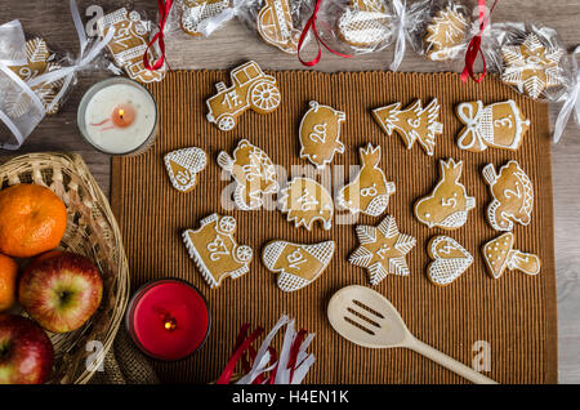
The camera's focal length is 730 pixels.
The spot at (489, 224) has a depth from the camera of 28.2in.
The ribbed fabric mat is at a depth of 28.3in.
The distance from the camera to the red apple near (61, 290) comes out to 24.7in.
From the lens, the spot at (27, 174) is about 26.6in away.
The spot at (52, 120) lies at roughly 28.1in from the camera.
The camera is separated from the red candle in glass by 25.8in.
